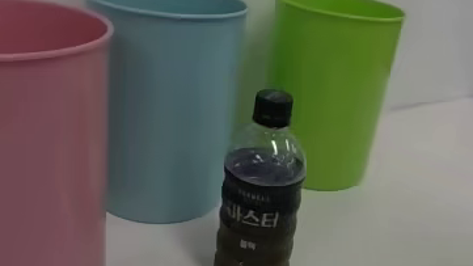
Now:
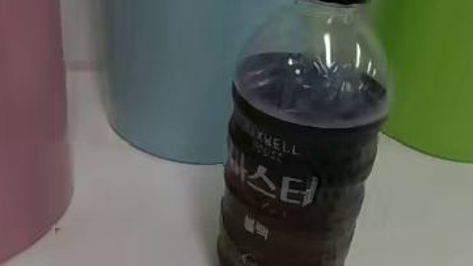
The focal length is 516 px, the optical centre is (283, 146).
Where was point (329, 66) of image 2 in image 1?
[277, 155]
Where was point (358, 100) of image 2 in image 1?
[294, 170]
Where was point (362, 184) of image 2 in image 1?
[296, 212]
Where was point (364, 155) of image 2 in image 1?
[297, 197]
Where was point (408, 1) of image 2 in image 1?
hidden
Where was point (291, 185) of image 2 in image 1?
[267, 217]
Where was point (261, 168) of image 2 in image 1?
[251, 211]
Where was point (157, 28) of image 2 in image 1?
[144, 140]
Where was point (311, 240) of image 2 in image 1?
[277, 245]
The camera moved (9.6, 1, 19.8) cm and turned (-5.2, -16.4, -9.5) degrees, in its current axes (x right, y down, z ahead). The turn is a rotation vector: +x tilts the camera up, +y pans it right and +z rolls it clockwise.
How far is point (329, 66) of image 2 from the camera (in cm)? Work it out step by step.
In image 1: (277, 155)
Lens distortion: small
Corrected for the turn = (277, 155) rotated by (5.2, 16.4, 9.5) degrees = (430, 119)
Shift in x = 430 − 329 = 101 px
Pixels from centre = 430 − 283 = 147 px
Depth = (focal length × move right − pixels from centre × move ahead) ÷ shift = (516 × 9.6 − 147 × 19.8) ÷ 101 = (4953.6 − 2910.6) ÷ 101 = 2043 ÷ 101 = 20.2 cm
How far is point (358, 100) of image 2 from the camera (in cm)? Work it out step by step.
In image 1: (294, 170)
Lens distortion: small
Corrected for the turn = (294, 170) rotated by (5.2, 16.4, 9.5) degrees = (446, 137)
Shift in x = 446 − 358 = 88 px
Pixels from centre = 446 − 283 = 163 px
Depth = (focal length × move right − pixels from centre × move ahead) ÷ shift = (516 × 9.6 − 163 × 19.8) ÷ 88 = (4953.6 − 3227.4) ÷ 88 = 1726.2 ÷ 88 = 19.6 cm
